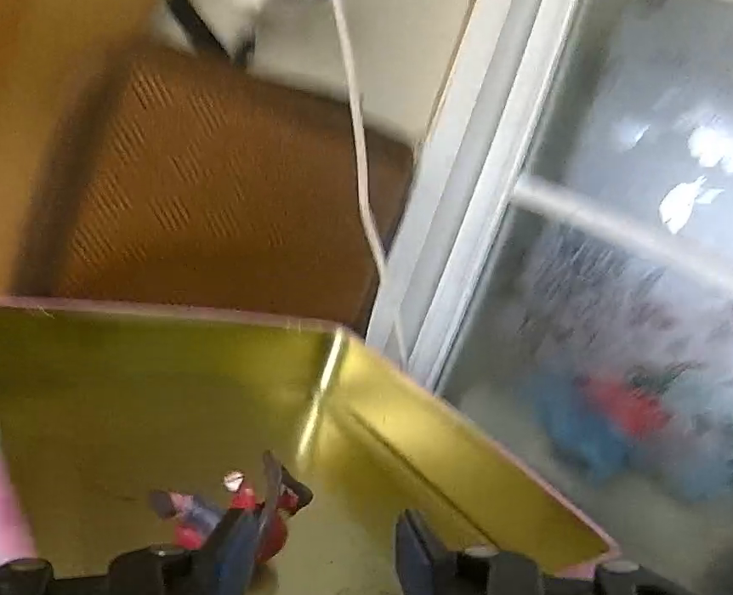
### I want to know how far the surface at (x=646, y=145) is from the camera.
~0.578 m

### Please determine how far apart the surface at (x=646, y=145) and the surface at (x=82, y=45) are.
~0.497 m

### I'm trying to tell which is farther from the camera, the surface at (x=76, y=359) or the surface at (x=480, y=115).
the surface at (x=480, y=115)

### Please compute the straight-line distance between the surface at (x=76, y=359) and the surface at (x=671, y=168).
~0.534 m

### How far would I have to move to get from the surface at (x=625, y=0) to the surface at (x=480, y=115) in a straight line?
~0.208 m

